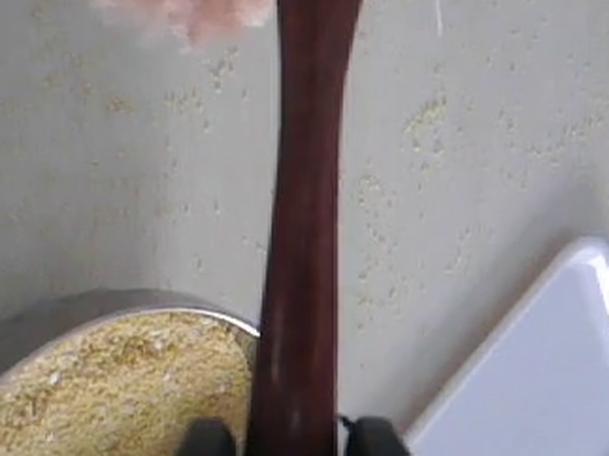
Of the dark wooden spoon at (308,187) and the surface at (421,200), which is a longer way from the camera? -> surface at (421,200)
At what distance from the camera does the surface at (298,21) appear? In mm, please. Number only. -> 122
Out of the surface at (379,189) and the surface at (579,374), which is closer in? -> surface at (379,189)
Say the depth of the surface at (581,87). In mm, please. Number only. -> 462
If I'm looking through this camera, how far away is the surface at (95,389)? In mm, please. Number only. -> 263
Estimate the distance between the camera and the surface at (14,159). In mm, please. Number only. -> 278
